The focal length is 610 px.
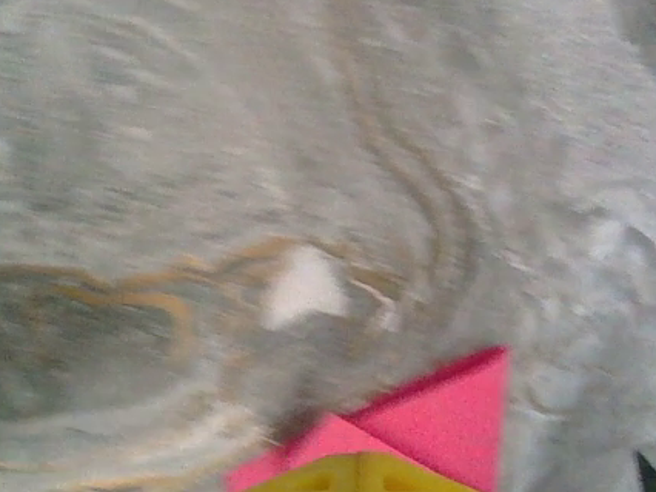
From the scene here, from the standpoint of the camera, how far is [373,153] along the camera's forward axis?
13.4cm

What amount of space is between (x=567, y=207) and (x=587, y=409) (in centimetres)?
9.0

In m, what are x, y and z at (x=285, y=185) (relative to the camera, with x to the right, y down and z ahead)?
(-0.008, -0.012, 0.121)

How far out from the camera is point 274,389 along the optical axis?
130 millimetres

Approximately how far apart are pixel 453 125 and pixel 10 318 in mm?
105

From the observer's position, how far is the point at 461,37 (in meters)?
0.14

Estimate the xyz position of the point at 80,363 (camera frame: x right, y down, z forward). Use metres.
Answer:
(-0.042, 0.020, 0.102)

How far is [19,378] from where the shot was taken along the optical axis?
96mm

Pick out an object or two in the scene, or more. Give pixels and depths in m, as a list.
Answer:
- paper (445,415): 0.166 m

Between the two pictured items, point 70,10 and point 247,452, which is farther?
point 247,452

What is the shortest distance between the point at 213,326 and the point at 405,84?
68 millimetres

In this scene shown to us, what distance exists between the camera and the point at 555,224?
188 mm

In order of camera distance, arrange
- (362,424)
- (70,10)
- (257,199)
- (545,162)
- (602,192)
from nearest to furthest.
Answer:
(70,10)
(257,199)
(362,424)
(545,162)
(602,192)

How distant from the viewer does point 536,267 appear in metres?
0.19

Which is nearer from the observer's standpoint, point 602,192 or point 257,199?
point 257,199

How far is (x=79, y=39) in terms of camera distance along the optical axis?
9.2 cm

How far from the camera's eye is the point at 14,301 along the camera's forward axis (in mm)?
93
